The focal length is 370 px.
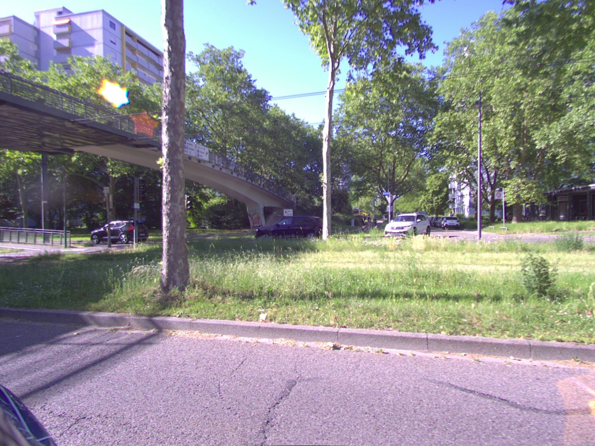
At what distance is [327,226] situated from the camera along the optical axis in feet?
57.2

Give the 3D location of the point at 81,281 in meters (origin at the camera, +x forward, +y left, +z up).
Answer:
(7.55, 4.31, -1.13)

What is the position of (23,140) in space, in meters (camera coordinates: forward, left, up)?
(16.88, 12.21, 3.56)

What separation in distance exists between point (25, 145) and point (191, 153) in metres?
9.25

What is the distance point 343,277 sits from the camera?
23.8 feet

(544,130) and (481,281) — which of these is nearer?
(481,281)

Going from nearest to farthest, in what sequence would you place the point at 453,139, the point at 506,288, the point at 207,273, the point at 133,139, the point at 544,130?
1. the point at 506,288
2. the point at 207,273
3. the point at 133,139
4. the point at 544,130
5. the point at 453,139

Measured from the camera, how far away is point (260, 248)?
15.7m

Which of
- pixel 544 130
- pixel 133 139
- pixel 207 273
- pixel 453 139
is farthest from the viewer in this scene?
pixel 453 139

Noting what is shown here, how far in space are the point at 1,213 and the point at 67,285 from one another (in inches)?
2674

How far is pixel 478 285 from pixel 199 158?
885 inches

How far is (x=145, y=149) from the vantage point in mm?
19505

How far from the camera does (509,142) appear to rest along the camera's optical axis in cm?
3520

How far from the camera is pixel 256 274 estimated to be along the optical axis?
750cm

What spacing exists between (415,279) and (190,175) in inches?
942

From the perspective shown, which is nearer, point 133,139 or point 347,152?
point 133,139

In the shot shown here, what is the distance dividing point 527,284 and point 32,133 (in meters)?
18.1

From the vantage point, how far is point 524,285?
245 inches

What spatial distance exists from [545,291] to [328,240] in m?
10.4

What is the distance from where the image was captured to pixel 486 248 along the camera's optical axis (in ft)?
42.2

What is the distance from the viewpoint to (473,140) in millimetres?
38710

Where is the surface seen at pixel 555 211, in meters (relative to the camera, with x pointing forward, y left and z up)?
(46.01, -32.58, 1.45)

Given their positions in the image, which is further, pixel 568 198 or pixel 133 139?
pixel 568 198
